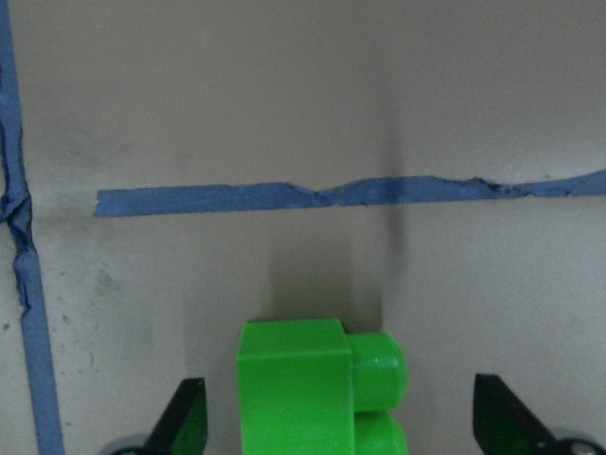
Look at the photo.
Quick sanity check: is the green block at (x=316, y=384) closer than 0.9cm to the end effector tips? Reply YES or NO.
NO.

